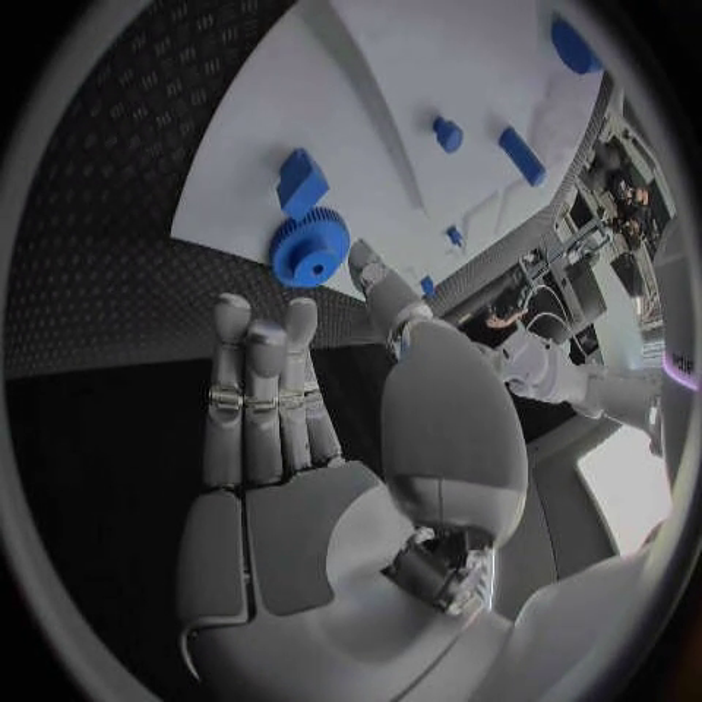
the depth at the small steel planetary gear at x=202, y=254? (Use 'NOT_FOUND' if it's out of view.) NOT_FOUND
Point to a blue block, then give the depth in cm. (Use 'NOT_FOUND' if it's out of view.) x=300, y=180, 7.3cm
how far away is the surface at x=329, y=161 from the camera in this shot 9.1cm
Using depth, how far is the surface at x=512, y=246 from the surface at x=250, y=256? 54.9cm
